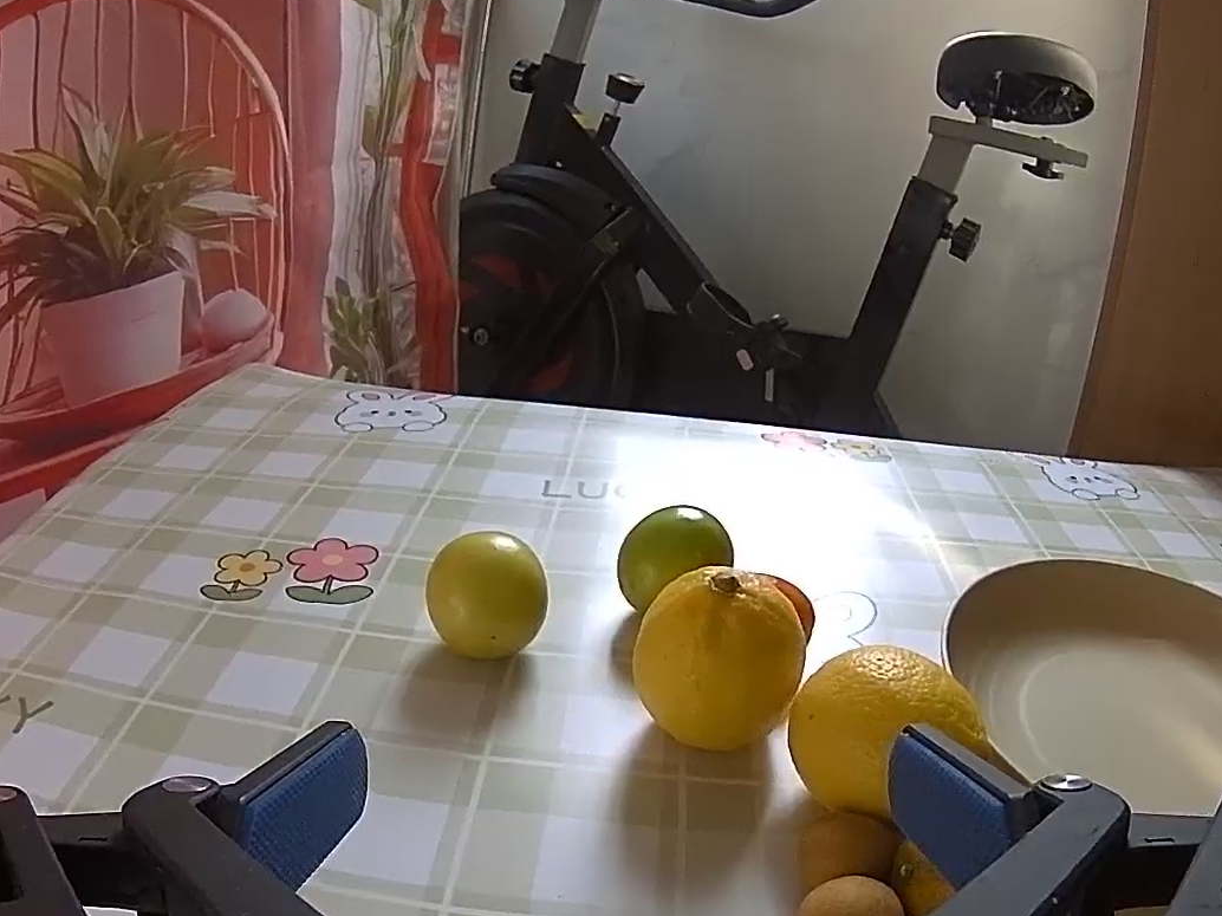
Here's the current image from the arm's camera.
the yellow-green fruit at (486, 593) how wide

0.046 m.

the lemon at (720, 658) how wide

0.054 m.

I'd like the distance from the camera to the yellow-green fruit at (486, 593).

0.313 m.

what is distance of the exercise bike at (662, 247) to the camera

1.213 m.

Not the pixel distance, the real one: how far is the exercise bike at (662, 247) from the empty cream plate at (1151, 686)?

1.013 m.

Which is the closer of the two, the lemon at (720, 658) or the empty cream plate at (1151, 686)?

The lemon.

